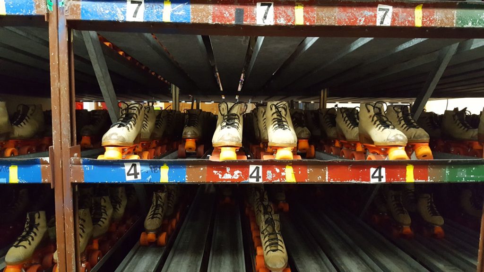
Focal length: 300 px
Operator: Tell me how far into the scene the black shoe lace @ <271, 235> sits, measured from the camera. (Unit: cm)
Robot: 109.4 cm.
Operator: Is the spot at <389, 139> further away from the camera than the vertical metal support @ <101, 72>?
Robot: No.
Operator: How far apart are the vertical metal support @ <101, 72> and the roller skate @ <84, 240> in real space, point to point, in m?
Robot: 0.608 m.
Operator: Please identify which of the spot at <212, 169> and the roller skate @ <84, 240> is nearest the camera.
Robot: The spot at <212, 169>.
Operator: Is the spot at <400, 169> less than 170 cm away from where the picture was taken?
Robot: Yes.
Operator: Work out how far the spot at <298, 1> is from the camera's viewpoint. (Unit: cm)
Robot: 75.0 cm.
